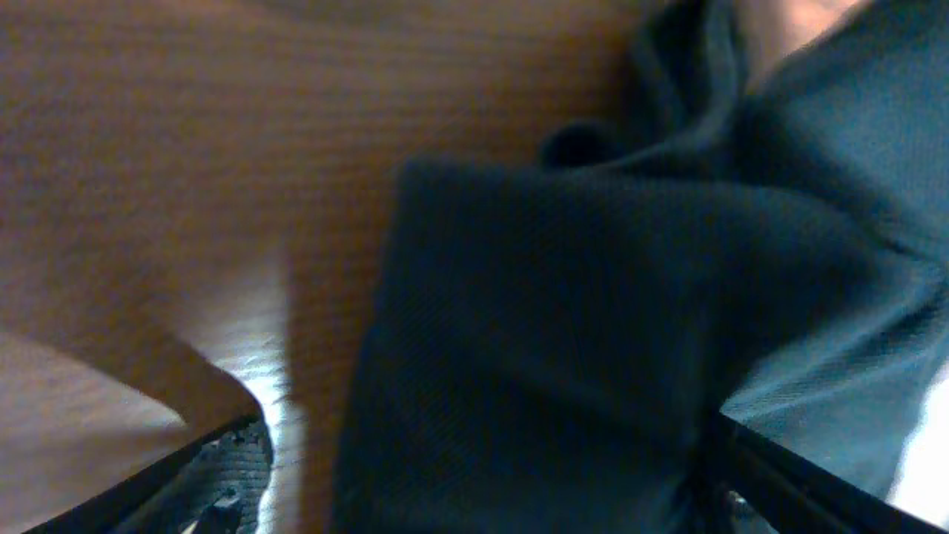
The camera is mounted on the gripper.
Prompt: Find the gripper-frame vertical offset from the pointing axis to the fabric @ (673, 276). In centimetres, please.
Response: up: 2.8 centimetres

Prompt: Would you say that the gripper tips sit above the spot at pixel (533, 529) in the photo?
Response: yes

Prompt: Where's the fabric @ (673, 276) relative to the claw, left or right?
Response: right

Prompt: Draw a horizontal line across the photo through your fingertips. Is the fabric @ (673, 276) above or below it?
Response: above

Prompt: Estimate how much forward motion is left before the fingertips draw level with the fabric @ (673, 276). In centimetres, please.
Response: 1.5 centimetres

